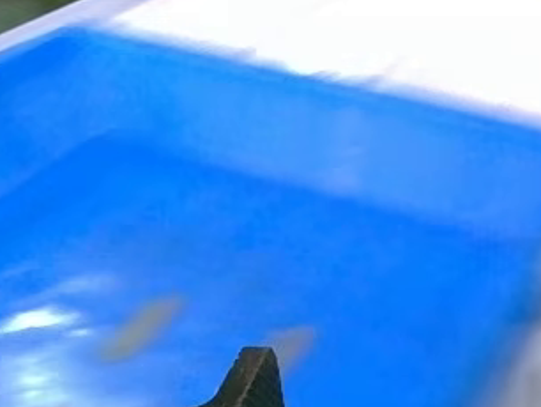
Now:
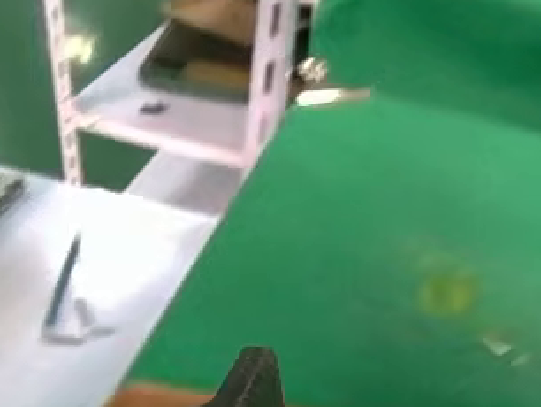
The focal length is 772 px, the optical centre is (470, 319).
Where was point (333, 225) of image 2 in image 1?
out of view
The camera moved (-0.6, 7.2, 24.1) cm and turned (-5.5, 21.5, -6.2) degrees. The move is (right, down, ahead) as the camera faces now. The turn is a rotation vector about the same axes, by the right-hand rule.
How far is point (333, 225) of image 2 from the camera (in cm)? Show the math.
In image 1: out of view, so can't triangulate
Depth ≈ 48.1 cm
